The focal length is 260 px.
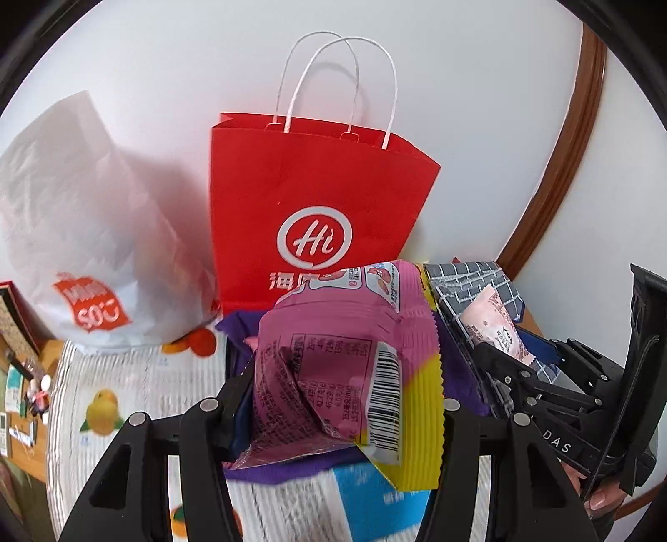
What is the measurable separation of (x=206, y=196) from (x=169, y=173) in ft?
0.214

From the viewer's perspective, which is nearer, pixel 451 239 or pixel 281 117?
pixel 281 117

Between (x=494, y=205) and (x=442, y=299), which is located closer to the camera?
(x=442, y=299)

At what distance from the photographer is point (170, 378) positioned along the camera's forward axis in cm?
26.7

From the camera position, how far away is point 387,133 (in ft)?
0.895

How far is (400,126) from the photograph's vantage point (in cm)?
30.5

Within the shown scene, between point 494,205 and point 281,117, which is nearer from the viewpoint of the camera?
point 281,117

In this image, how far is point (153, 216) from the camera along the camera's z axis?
0.734 feet

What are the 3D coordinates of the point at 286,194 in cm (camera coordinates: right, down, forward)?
(-4.1, -9.1, 23.1)

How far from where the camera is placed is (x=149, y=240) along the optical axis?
0.214 m

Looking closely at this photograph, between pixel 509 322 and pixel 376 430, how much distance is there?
0.529ft

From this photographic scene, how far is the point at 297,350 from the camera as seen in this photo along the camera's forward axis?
0.077 metres

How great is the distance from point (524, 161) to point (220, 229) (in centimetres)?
59.7

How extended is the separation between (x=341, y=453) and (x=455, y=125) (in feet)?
1.586

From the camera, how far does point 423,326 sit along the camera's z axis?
0.296 ft

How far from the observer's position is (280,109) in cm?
25.4

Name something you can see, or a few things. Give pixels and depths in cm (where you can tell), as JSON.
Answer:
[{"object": "white plastic bag", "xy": [84, 234]}, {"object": "pale pink packet", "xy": [496, 325], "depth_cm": 16.0}, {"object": "red paper bag", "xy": [317, 196], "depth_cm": 24.0}]

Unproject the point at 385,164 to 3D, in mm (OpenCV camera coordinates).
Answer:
(54, -121, 224)
